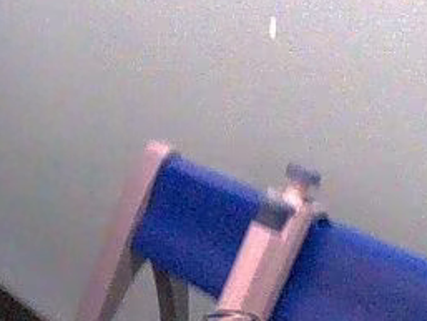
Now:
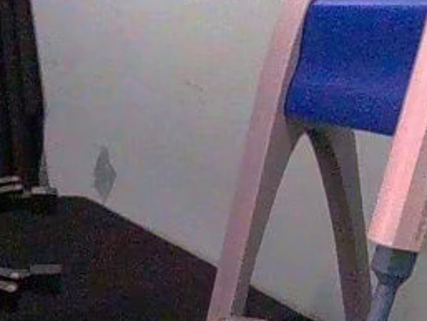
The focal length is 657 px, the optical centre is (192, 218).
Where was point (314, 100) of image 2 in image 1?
[157, 247]
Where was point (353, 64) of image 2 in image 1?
[192, 227]
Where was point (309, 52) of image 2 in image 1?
[157, 203]
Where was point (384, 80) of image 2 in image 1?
[215, 251]
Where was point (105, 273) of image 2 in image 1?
out of view
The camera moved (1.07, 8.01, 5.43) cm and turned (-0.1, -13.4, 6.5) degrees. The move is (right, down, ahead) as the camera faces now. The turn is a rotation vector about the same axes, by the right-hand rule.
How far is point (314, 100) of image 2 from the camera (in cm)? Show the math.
Match in image 1: (157, 247)
Lens distortion: small
Corrected for the turn = (157, 247) rotated by (0.1, 13.4, -6.5) degrees = (315, 241)
Disparity in y = 241 - 100 = 141 px
Pixels from centre = 241 - 218 = 23 px
Depth = (focal length × move down - pixels from centre × move ahead) / disparity = (657 × 8.01 - 23 × 5.43) / 141 = (5262.57 - 124.89) / 141 = 5137.68 / 141 = 36.4 cm
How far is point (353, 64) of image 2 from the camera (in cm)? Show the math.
Match in image 1: (192, 227)
Lens distortion: small
Corrected for the turn = (192, 227) rotated by (0.1, 13.4, -6.5) degrees = (349, 217)
Disparity in y = 217 - 64 = 153 px
Pixels from centre = 217 - 218 = -1 px
Depth = (focal length × move down - pixels from centre × move ahead) / disparity = (657 × 8.01 - (-1) × 5.43) / 153 = (5262.57 - (-5.43)) / 153 = 5268 / 153 = 34.4 cm
